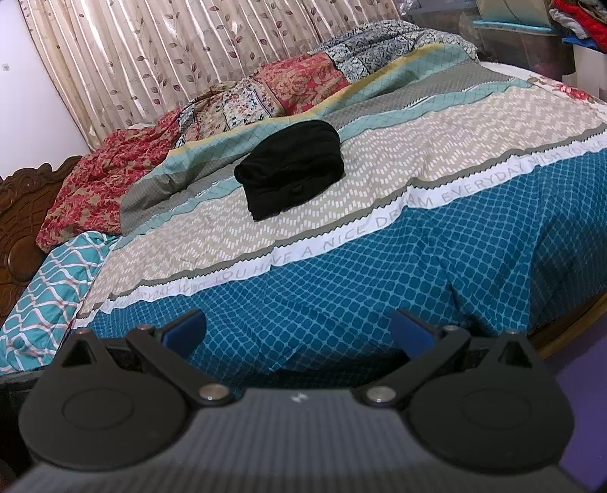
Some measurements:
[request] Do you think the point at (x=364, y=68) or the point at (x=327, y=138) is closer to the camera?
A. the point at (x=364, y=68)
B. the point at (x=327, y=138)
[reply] B
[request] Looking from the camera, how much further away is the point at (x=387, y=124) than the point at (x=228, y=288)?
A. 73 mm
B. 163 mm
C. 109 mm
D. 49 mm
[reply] B
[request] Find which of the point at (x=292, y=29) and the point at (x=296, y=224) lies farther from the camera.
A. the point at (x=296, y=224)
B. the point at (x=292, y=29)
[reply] B
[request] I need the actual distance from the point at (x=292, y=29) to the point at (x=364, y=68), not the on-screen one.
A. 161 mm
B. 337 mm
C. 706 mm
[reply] C
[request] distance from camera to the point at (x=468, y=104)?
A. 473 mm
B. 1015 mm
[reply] A
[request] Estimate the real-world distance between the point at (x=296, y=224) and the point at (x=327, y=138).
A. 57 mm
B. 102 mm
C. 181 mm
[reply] C
